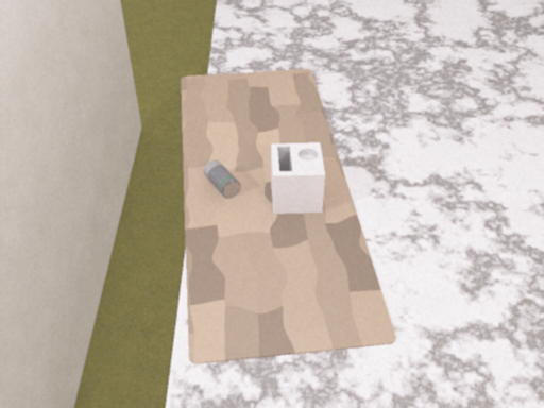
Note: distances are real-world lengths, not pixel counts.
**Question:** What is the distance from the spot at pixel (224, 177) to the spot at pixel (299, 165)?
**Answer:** 4.8 inches

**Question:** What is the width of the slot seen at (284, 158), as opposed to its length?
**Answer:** 0.8 inches

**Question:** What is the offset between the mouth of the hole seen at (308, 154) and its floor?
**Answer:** 0.5 inches

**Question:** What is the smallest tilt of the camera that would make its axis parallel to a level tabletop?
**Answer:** 43°

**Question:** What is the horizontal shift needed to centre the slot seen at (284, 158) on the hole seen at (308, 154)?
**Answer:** 1.4 inches

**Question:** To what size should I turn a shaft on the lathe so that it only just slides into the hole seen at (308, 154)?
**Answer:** 1.2 inches

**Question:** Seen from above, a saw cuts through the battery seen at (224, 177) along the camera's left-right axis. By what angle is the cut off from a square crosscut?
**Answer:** 33°

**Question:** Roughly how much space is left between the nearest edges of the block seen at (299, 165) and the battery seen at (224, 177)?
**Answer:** 1.9 inches

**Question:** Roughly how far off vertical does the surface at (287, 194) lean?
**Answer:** 0°

